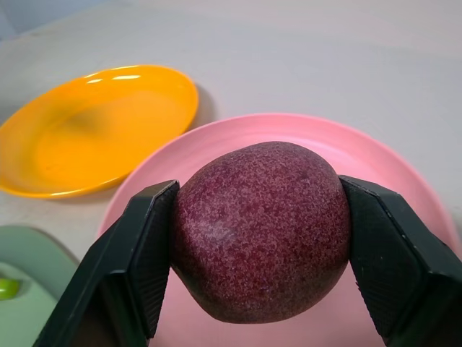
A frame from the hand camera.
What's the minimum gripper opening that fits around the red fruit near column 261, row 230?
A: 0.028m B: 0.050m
B
